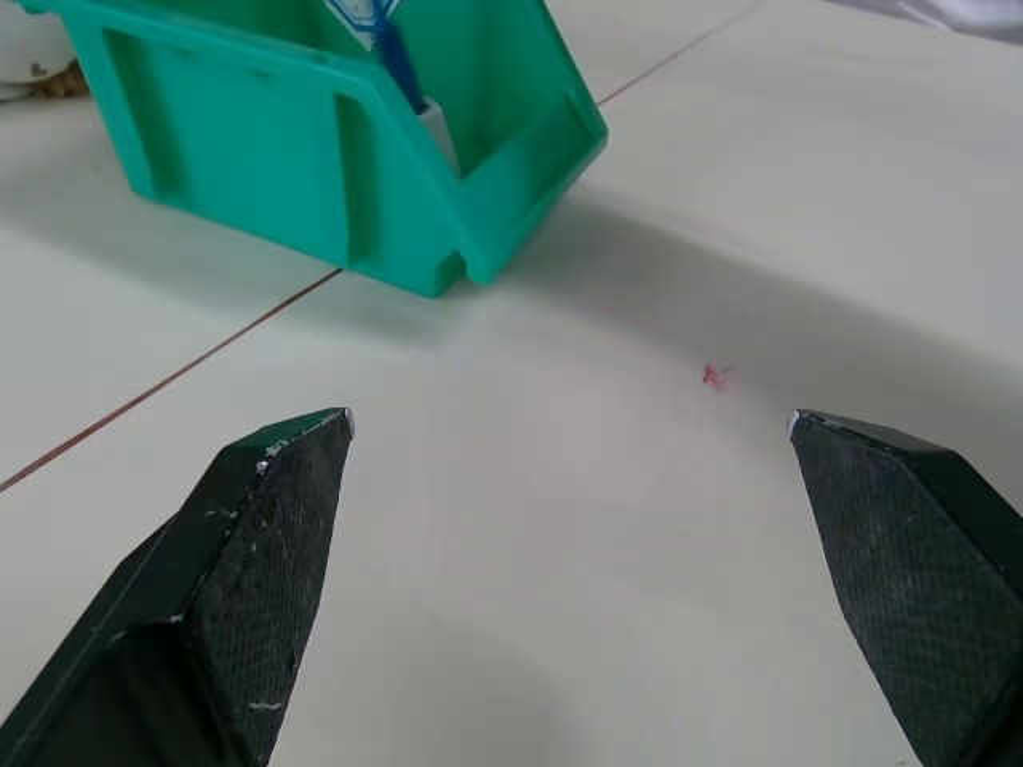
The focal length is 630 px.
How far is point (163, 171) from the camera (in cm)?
24.1
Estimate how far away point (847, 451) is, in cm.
8.5
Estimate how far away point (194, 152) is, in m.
0.227
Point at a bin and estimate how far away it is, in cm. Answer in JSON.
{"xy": [342, 151], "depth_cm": 18.9}
